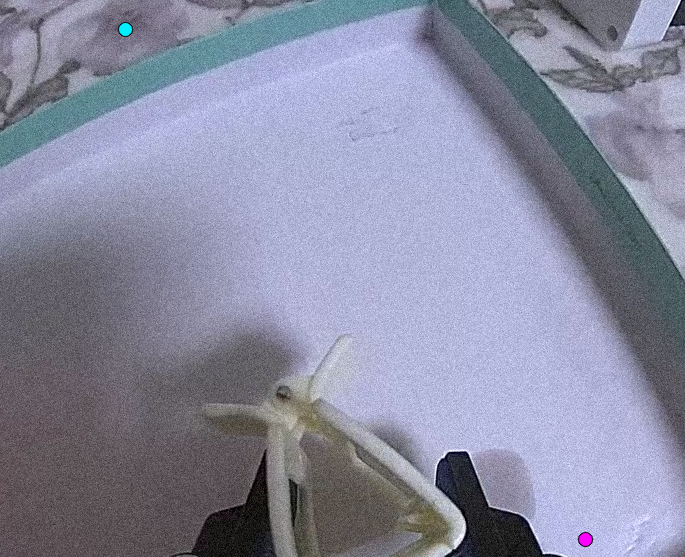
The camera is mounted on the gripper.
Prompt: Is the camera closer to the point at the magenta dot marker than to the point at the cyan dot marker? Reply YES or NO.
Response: YES

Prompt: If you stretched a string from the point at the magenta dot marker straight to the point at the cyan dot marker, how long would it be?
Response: approximately 27.8 cm

